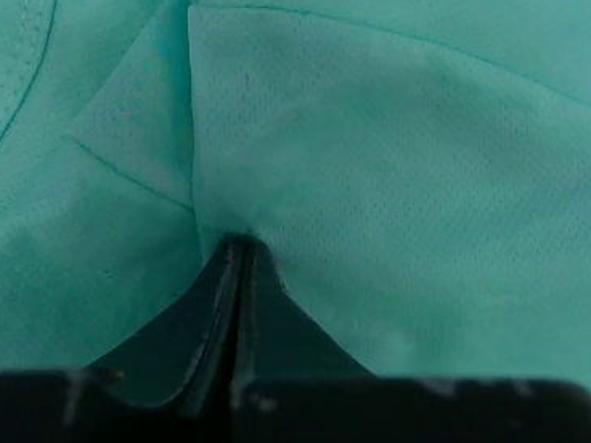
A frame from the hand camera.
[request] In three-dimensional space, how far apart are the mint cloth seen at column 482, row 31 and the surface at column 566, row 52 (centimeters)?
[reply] 2 cm
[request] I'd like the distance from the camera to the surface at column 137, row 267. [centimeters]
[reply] 14 cm
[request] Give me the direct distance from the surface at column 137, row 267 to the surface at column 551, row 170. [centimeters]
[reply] 10 cm
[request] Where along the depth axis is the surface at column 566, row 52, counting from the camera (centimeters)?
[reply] 15 cm
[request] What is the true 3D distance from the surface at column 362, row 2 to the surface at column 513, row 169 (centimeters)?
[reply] 5 cm
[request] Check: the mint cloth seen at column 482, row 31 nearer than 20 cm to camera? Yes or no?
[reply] yes
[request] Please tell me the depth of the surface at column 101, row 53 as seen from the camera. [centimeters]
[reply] 13 cm
